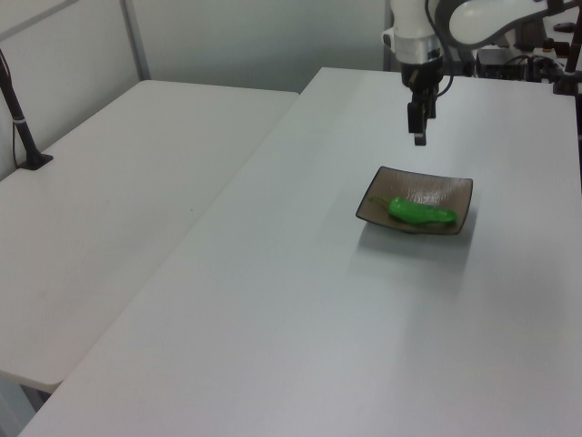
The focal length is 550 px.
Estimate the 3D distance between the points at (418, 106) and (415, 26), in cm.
14.0
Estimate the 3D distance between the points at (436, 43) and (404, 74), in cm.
8.4
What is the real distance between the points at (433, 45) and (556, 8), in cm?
20.4
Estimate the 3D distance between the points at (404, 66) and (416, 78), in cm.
3.1
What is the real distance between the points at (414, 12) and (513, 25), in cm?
16.3
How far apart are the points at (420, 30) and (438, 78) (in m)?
0.109
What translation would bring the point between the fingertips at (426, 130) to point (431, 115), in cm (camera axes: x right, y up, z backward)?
1.6, 3.5, -2.1
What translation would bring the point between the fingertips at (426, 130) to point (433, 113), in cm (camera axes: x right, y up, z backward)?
1.9, 3.8, -1.7
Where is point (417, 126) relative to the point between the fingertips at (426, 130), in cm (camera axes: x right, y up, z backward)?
-3.2, -0.3, 7.0
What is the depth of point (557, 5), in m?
0.785
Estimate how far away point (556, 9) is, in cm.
78.9
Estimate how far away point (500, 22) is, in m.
0.804
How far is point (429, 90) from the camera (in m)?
1.041
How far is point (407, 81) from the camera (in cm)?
100.5
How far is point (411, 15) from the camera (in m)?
0.907
